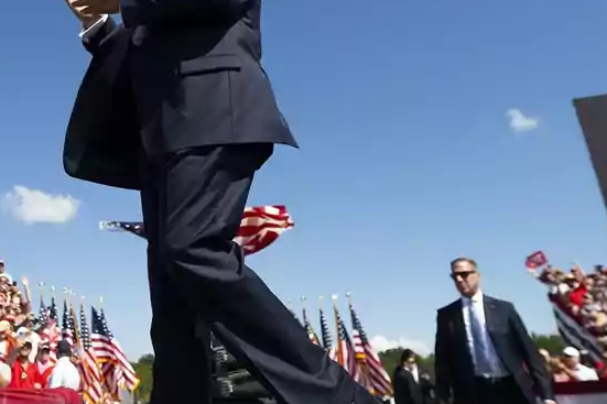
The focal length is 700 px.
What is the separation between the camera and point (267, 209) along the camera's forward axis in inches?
400

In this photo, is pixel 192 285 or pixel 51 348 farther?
pixel 51 348

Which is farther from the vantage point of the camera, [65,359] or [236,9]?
[65,359]

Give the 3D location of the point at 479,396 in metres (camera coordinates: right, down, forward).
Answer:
(1.27, 1.41, 5.49)

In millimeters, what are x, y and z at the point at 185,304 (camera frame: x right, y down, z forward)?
(-391, 327, 2294)

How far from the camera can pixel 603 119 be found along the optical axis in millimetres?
21337

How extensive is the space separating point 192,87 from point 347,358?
1338 cm

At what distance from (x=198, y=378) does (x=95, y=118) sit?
35.9 inches

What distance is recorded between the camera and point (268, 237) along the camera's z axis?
10091 millimetres

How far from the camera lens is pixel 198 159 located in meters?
2.00

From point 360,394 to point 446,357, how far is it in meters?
3.71

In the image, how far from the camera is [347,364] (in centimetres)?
1455

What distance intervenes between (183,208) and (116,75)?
1.86ft

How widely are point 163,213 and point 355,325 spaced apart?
2033cm

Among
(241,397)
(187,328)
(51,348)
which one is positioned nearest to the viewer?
(187,328)

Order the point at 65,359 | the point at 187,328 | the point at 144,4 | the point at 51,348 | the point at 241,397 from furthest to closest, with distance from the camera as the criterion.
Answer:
1. the point at 51,348
2. the point at 65,359
3. the point at 241,397
4. the point at 187,328
5. the point at 144,4

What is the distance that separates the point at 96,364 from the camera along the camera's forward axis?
53.7 ft

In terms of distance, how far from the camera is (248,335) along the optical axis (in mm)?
2004

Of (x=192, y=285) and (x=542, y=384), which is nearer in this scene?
(x=192, y=285)

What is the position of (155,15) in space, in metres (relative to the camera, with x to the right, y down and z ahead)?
(-0.43, -0.54, 1.96)

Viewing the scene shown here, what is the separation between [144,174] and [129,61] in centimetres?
38

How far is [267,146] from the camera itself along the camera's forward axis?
209 centimetres

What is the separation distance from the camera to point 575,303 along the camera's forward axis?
50.6 feet
